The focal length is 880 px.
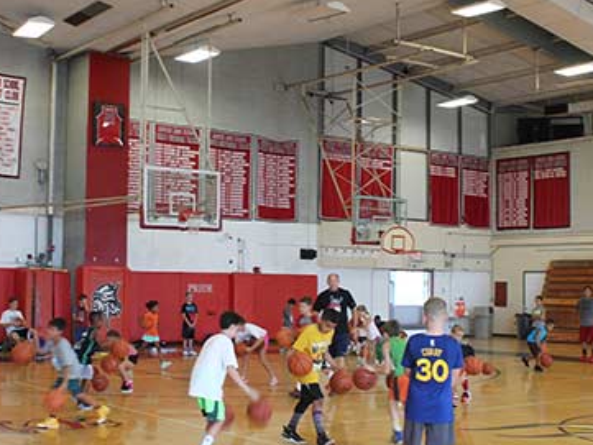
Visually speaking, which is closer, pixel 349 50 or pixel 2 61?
pixel 2 61

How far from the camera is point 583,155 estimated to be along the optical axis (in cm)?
2980

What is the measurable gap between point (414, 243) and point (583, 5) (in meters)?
9.91

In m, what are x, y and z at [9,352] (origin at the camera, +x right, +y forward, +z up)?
(-6.58, 19.60, -2.97)

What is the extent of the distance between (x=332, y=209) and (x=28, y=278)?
33.6ft

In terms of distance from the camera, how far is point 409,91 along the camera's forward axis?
29161mm

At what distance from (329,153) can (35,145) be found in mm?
9189

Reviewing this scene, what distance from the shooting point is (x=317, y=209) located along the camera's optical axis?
87.3 ft

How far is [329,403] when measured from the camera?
532 inches

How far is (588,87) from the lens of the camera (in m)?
28.3

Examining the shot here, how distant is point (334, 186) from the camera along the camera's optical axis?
2698cm

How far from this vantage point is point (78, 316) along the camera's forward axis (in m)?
19.6

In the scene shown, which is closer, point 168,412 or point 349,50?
point 168,412

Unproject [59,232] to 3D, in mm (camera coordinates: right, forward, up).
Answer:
(-5902, 21555, -239)

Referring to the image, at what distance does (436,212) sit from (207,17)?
530 inches

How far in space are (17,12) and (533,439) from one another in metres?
14.5

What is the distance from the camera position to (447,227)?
3064 cm

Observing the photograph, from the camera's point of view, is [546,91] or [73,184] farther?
[546,91]

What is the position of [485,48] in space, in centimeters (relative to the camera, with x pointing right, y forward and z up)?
(547, 2627, 505)

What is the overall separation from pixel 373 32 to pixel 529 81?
19.5 ft

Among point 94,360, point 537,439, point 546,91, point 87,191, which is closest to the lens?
point 537,439

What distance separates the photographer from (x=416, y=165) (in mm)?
29468

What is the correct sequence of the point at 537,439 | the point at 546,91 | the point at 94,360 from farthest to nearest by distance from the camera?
1. the point at 546,91
2. the point at 94,360
3. the point at 537,439
